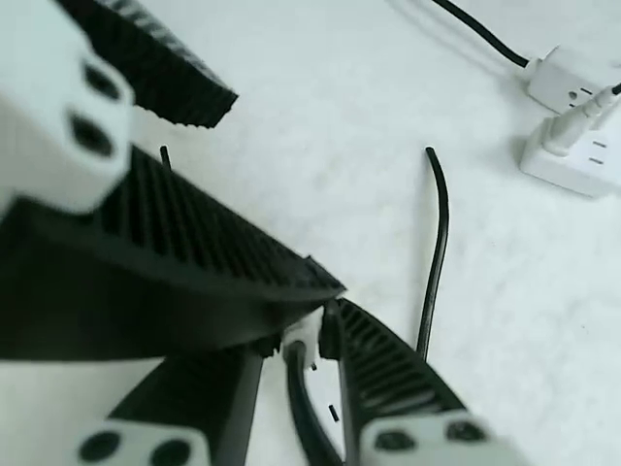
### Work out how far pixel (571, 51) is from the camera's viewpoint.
25.0 centimeters

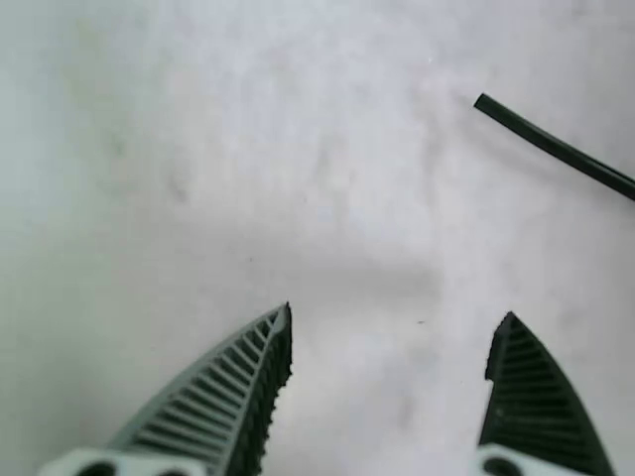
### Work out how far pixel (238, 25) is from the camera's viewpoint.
13.0 centimeters

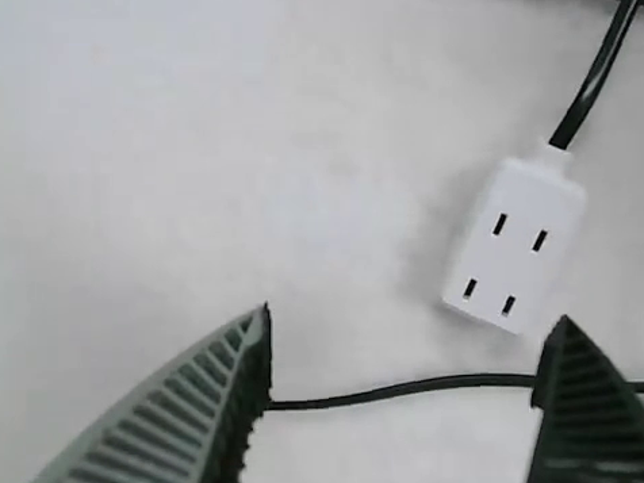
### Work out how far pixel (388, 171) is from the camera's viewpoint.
18.1 centimeters

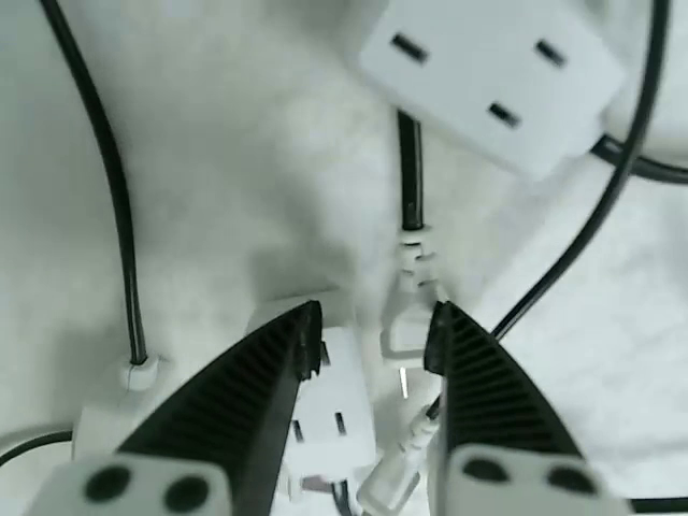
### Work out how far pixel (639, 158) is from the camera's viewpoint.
11.1 centimeters

